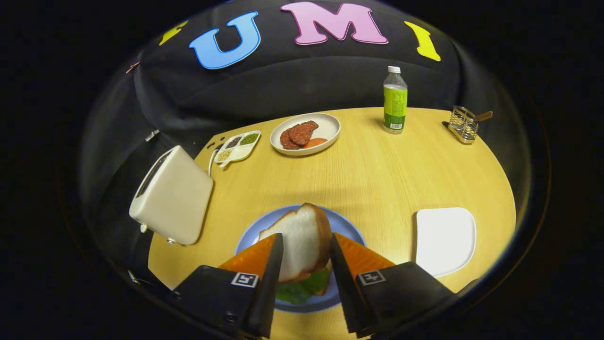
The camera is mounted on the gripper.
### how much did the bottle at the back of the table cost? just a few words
can't tell from the photo

### Estimate how far the wooden table at pixel 377,170 lies from the small divided dish at pixel 237,147 in the physical scene. Report lengths in inches. Digits only.
16

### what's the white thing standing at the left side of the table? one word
toaster

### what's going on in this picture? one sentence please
a gripper is holding a slice of bread over a blue plate with something green on it, on a wooden table with other food, a toaster and a bottle.

